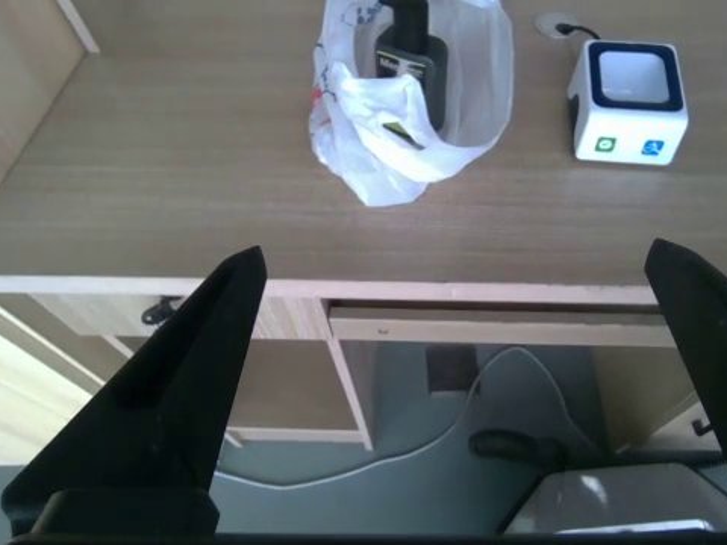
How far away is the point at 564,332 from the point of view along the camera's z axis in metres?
0.496

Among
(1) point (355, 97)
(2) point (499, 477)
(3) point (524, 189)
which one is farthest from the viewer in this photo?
(2) point (499, 477)

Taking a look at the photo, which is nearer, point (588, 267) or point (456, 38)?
point (588, 267)

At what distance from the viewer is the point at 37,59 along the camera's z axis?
56.4cm

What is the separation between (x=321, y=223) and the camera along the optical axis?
0.462 metres

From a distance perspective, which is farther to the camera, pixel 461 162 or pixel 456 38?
pixel 456 38

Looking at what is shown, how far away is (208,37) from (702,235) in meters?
0.605

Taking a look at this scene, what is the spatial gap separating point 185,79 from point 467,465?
83.1 cm

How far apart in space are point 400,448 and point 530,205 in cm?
70.4

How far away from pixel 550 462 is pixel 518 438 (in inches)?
2.97

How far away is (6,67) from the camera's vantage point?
527mm

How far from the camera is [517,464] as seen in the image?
0.973 meters

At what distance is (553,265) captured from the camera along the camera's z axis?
1.372 feet

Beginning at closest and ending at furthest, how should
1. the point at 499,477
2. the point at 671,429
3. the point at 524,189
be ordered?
the point at 524,189 → the point at 671,429 → the point at 499,477

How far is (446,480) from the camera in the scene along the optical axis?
972 millimetres

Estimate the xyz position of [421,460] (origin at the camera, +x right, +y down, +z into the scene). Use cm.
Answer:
(12.1, 38.2, 99.7)

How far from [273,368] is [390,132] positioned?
0.727m

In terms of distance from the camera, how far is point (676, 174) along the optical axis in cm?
46.9

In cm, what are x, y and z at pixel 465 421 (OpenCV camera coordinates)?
(21.7, 31.5, 102.9)

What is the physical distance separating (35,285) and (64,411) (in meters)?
0.370

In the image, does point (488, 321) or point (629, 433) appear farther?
point (629, 433)

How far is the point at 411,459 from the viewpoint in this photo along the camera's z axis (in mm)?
1001

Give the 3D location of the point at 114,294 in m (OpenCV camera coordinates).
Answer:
(-0.231, 0.021, 0.489)
